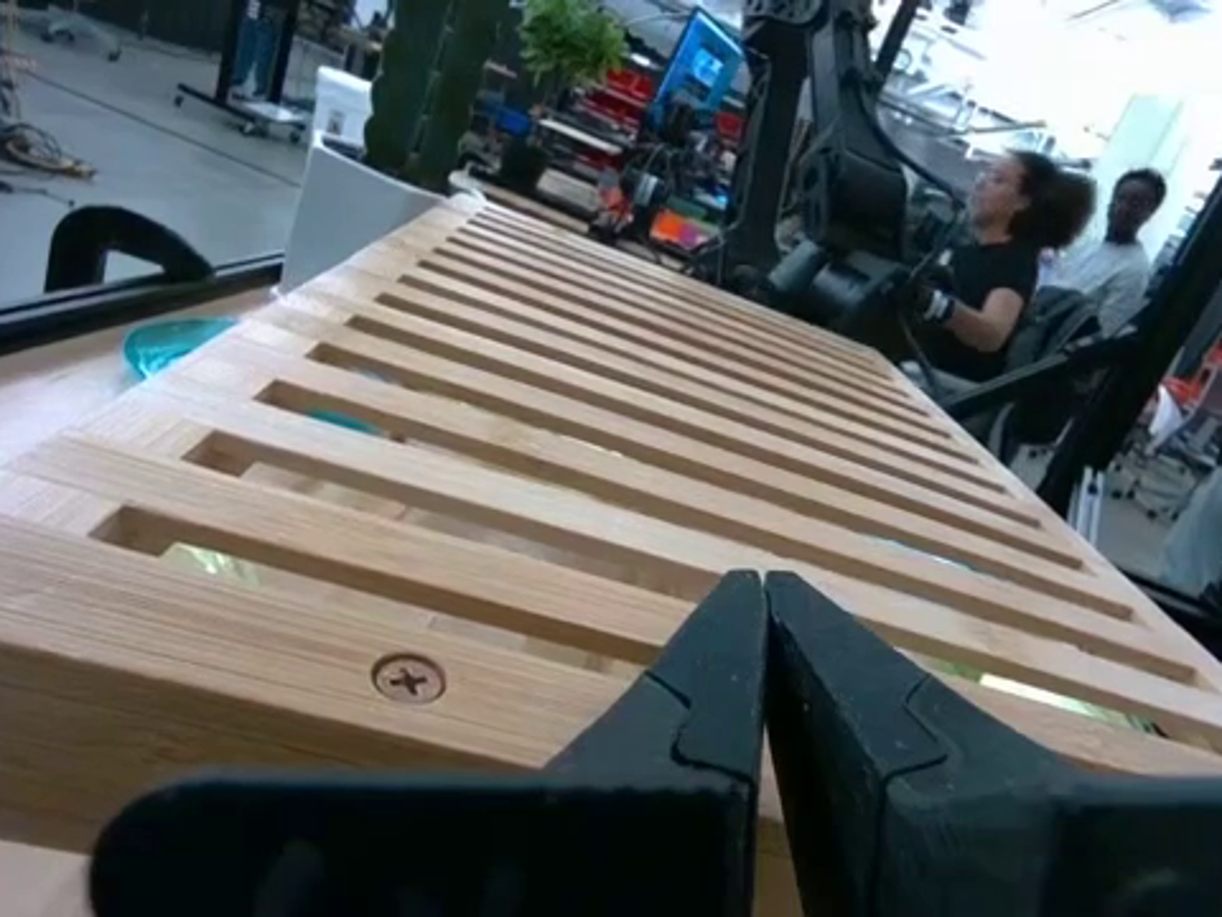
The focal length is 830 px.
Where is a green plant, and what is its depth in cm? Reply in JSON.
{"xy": [574, 42], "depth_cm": 181.3}
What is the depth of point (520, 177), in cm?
194.7
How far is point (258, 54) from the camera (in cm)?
502.6
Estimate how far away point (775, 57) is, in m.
0.721
